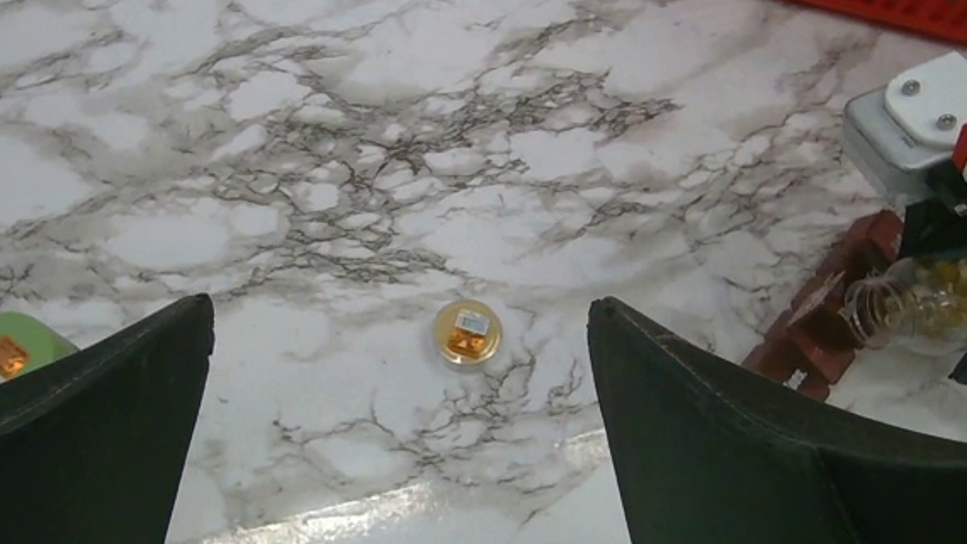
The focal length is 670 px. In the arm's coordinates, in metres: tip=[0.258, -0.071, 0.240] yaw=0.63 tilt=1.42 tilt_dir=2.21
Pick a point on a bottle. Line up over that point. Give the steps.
Bottle: pixel (911, 306)
Where the gripper would land: (423, 494)
Offset right in the image ≈ 0.246 m
Offset up in the image ≈ 0.077 m
Image right, in the arm's axes = (cos(yaw), sin(yaw)) = (cos(0.63), sin(0.63)) = (0.808, 0.589)
Image up, in the arm's axes = (-sin(yaw), cos(yaw)) = (-0.589, 0.808)
Move = offset right × image right + offset up × image up = 0.246 × (0.808, 0.589) + 0.077 × (-0.589, 0.808) = (0.153, 0.207) m
Target = tip + move = (0.258, -0.071) + (0.153, 0.207) = (0.411, 0.136) m
Length of the move = √(0.153² + 0.207²) = 0.257 m
Lined up already (within 0.02 m)? 0.257 ≥ 0.02, so no
